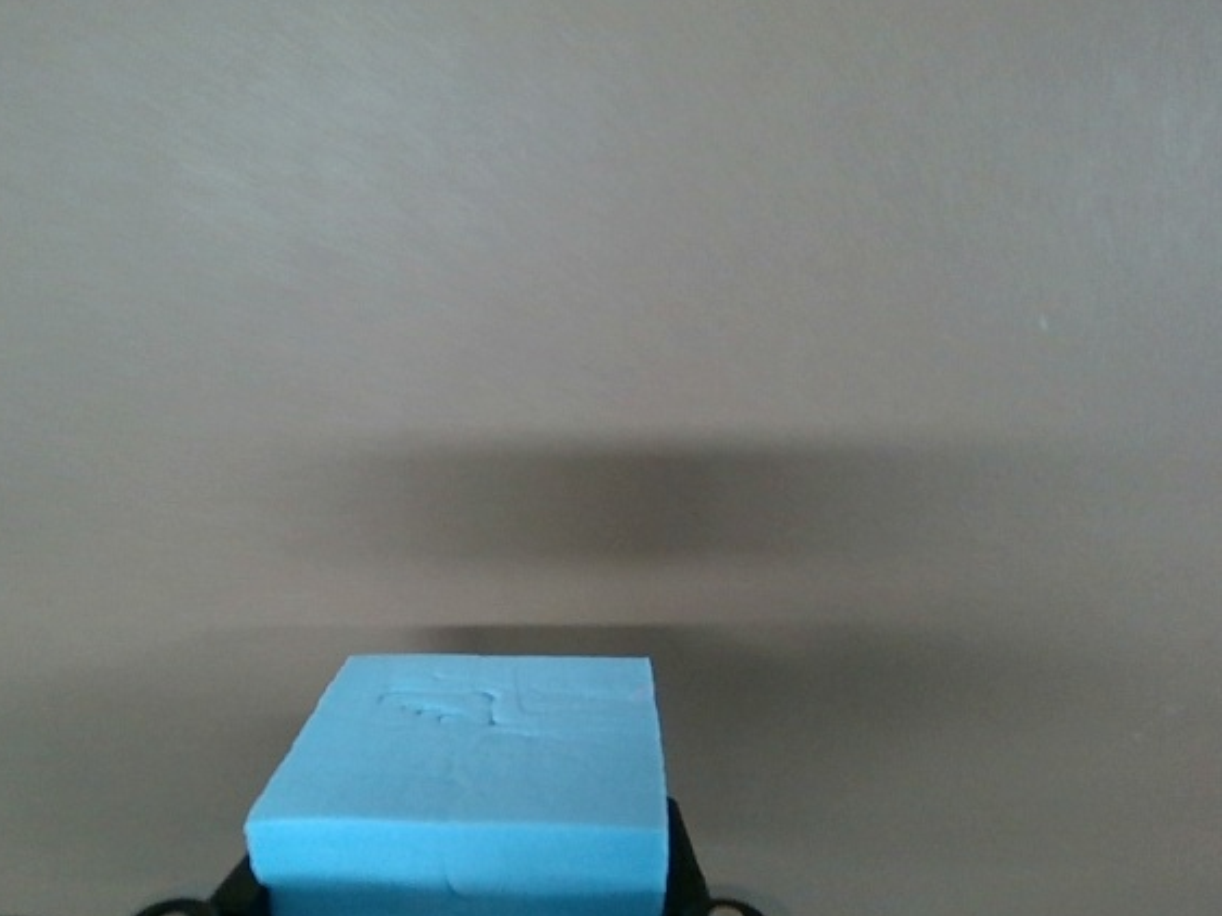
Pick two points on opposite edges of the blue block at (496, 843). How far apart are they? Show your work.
True size ≈ 6.0 cm
Edge pixels: (248, 843), (665, 843)
Size in the image = 665 − 248 = 417 px
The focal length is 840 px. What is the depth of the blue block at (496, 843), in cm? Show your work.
Distance from the camera = focal length × true size / size in the image = 840 × 6.0 / 417 = 12.1 cm
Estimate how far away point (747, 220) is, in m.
0.195
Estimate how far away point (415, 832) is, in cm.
12.0
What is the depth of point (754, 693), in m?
0.229
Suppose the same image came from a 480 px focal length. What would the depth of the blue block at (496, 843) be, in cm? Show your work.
Distance from the camera = focal length × true size / size in the image = 480 × 6.0 / 417 = 6.9 cm
